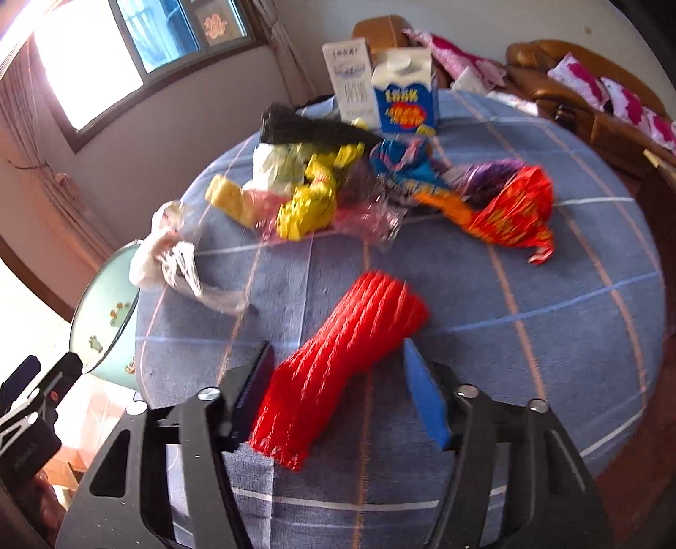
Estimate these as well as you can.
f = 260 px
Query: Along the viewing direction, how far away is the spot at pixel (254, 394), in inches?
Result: 3.3 inches
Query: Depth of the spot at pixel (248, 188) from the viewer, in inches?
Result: 9.2 inches
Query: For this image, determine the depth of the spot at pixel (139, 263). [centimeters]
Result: 17.2 centimeters
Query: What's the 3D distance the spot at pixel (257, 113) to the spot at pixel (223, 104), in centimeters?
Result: 37.4 centimeters
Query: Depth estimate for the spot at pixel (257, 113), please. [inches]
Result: 66.5 inches
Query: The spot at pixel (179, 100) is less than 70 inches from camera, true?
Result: yes
